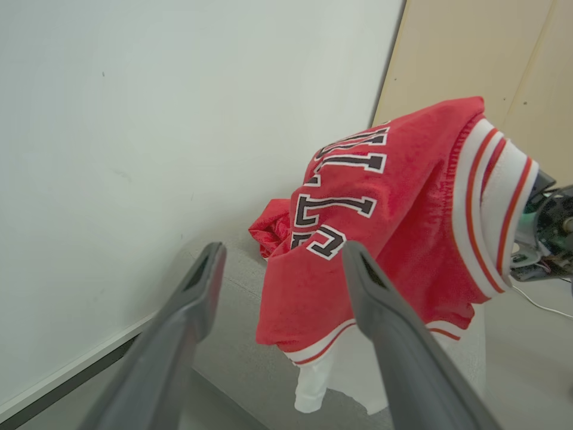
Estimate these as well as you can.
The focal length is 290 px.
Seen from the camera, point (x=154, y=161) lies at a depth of fifty-seven centimetres.
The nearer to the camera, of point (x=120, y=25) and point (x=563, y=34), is point (x=120, y=25).
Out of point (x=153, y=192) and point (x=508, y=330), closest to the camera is point (x=153, y=192).
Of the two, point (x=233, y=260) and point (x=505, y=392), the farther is point (x=505, y=392).
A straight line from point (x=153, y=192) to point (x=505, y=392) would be one hundred three centimetres long.
